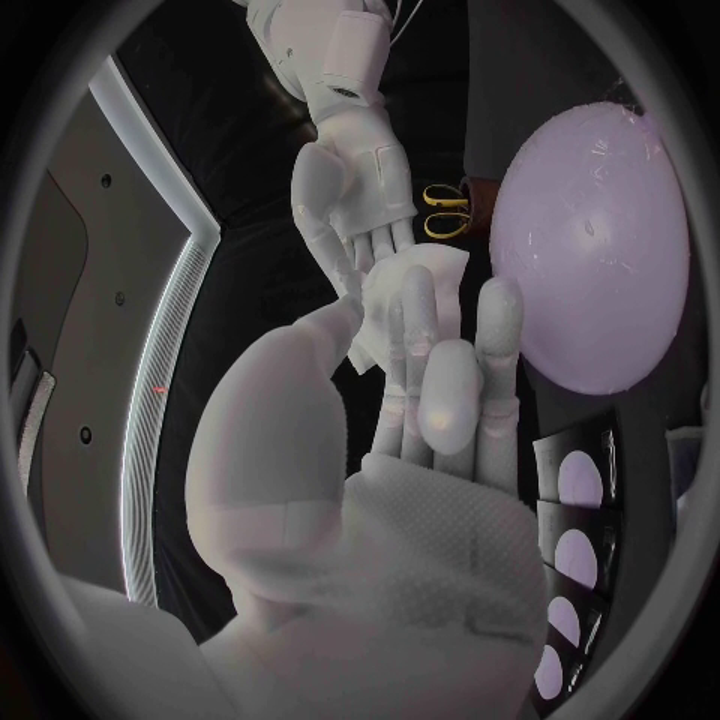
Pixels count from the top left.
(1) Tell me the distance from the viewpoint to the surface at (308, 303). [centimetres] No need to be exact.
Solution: Approx. 84 cm.
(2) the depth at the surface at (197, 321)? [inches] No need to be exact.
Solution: Approx. 42 in.
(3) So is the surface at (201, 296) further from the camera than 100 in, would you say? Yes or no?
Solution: No.
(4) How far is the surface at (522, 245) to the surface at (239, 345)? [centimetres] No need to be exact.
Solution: Approx. 105 cm.
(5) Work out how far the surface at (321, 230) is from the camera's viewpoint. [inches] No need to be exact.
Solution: Approx. 5 in.
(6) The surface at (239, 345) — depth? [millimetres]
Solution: Approx. 884 mm.
